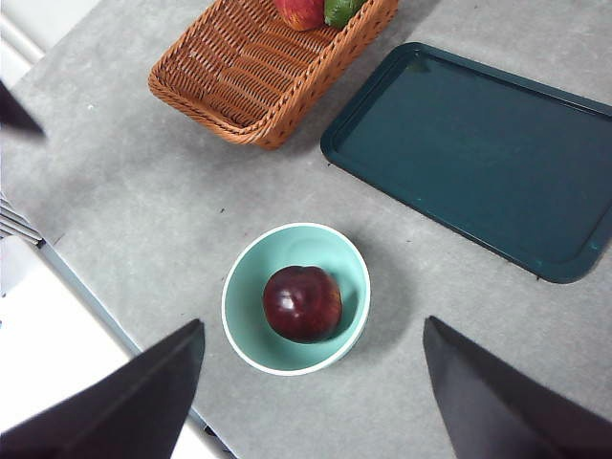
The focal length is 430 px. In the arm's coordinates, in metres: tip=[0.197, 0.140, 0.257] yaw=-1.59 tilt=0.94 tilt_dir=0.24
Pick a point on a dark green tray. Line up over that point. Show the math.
Dark green tray: pixel (479, 158)
Where the gripper would land: (418, 422)
Offset right in the image ≈ 0.080 m
Offset up in the image ≈ 0.215 m
Image right, in the arm's axes = (cos(yaw), sin(yaw)) = (cos(-1.59), sin(-1.59)) = (-0.019, -1.000)
Image up, in the arm's axes = (-sin(yaw), cos(yaw)) = (1.000, -0.019)
Move = offset right · image right + offset up · image up = 0.080 · (-0.019, -1.000) + 0.215 · (1.000, -0.019) = (0.213, -0.084) m
New position = tip + move = (0.197, 0.140) + (0.213, -0.084) = (0.410, 0.056) m
Distance to move = √(0.213² + (-0.084)²) = 0.229 m
Already lined up (within 0.02 m)? 0.229 ≥ 0.02, so no
